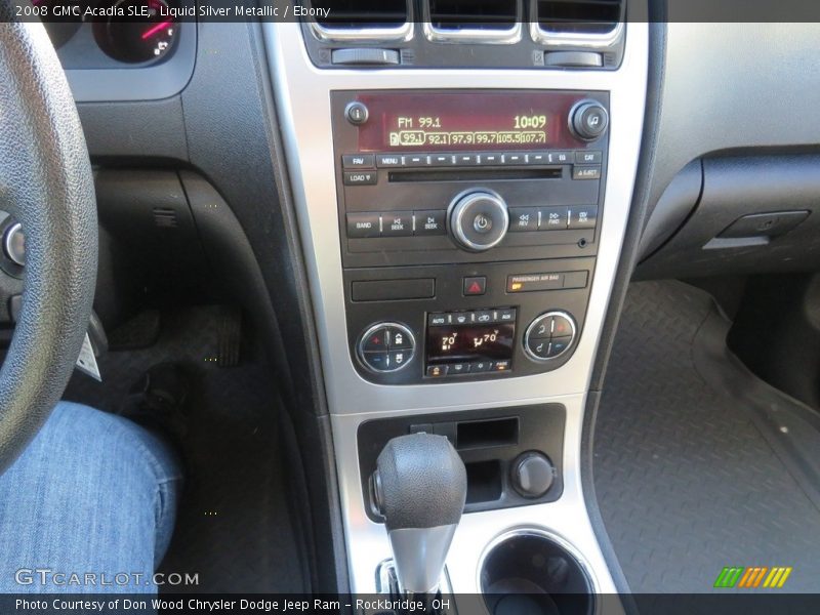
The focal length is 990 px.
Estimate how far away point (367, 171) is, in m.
0.718
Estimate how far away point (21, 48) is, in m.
0.527
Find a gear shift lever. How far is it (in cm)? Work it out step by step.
Location: (419, 505)
Edge pixels: (419, 434), (419, 591)
Size in pixels = 591 − 434 = 157 px
Physical size ≈ 10.5 cm
Depth = focal length × physical size / size in pixels = 990 × 10.5 / 157 = 66.2 cm
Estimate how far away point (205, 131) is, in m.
0.739
